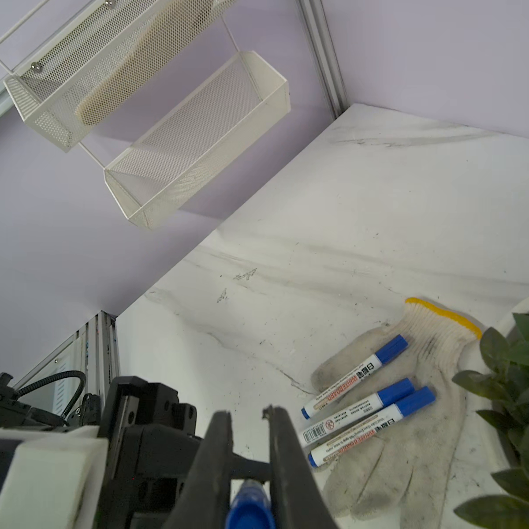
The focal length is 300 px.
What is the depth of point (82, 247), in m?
0.61
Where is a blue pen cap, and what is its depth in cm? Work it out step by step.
Position in the image: (418, 399)
Opposite edges: (399, 410), (432, 392)
Size in the image = √((432 − 399)² + (410 − 392)²) = 38 px
Actual size ≈ 3.5 cm
Depth = focal length × actual size ÷ size in the image = 300 × 3.5 ÷ 38 = 27.6 cm
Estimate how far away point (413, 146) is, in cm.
49.5
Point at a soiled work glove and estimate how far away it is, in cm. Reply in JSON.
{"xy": [394, 467], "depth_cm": 27.7}
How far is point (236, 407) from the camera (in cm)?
39.7
